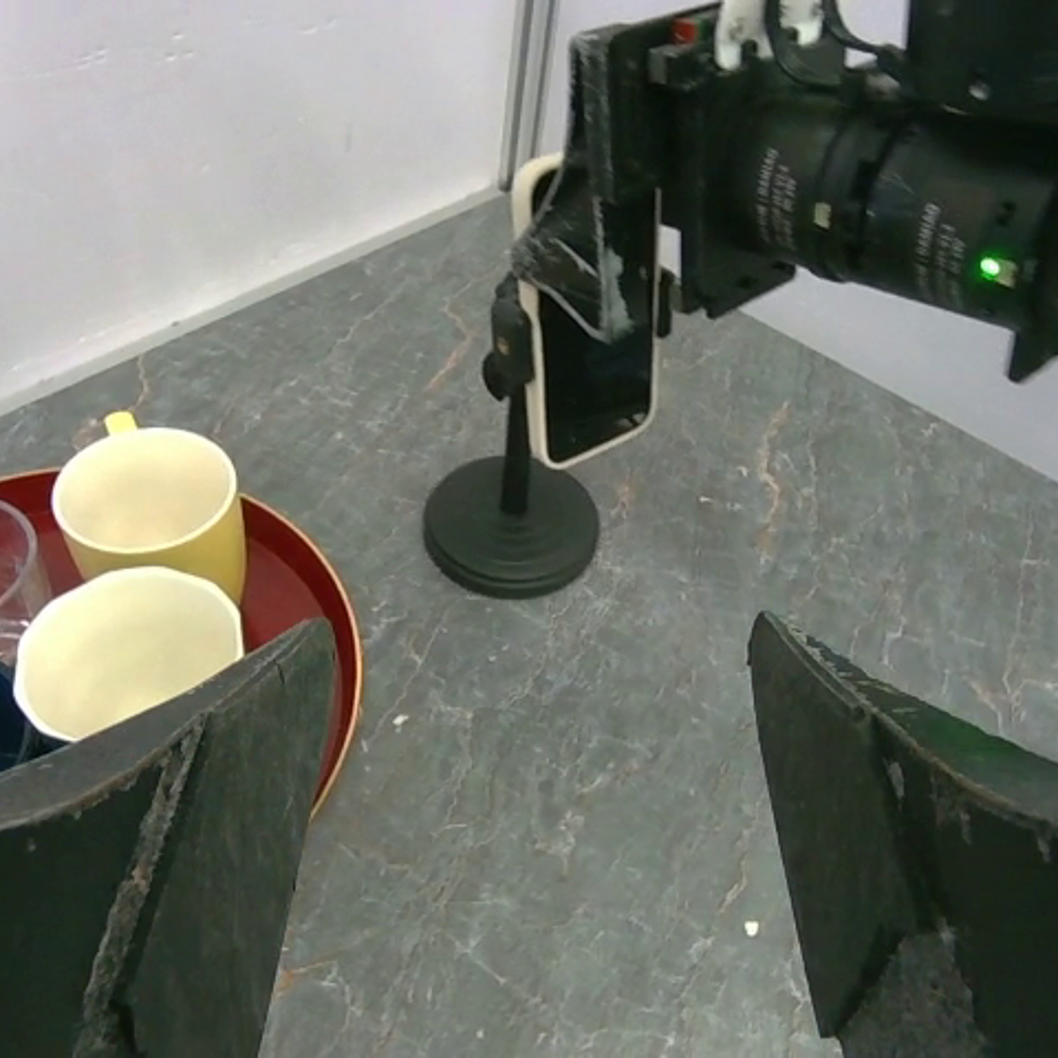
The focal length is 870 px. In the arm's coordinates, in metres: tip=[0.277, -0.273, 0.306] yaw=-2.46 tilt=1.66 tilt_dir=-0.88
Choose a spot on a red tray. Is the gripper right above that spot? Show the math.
Red tray: pixel (292, 583)
Going straight down, the gripper lands: below the picture
Error right in the picture ≈ -0.121 m
Error up in the picture ≈ 0.238 m
Picture right, in the arm's axes = (cos(yaw), sin(yaw)) = (cos(-2.46), sin(-2.46)) = (-0.777, -0.630)
Picture up, in the arm's axes = (-sin(yaw), cos(yaw)) = (0.630, -0.777)
Move = error right × picture right + error up × picture up = -0.121 × (-0.777, -0.630) + 0.238 × (0.630, -0.777) = (0.244, -0.109) m
Goal = tip + move = (0.277, -0.273) + (0.244, -0.109) = (0.521, -0.382) m
Length of the move = √(0.244² + (-0.109)²) = 0.267 m
Lined up (within 0.02 m)? 0.267 ≥ 0.02, so no
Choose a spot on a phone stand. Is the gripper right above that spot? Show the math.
Phone stand: pixel (508, 523)
Going straight down, the gripper lands: below the picture
Error right in the picture ≈ 0.002 m
Error up in the picture ≈ 0.290 m
Picture right, in the arm's axes = (cos(yaw), sin(yaw)) = (cos(-2.46), sin(-2.46)) = (-0.777, -0.630)
Picture up, in the arm's axes = (-sin(yaw), cos(yaw)) = (0.630, -0.777)
Move = error right × picture right + error up × picture up = 0.002 × (-0.777, -0.630) + 0.290 × (0.630, -0.777) = (0.181, -0.227) m
Goal = tip + move = (0.277, -0.273) + (0.181, -0.227) = (0.458, -0.500) m
Length of the move = √(0.181² + (-0.227)²) = 0.290 m
Lined up (within 0.02 m)? 0.290 ≥ 0.02, so no
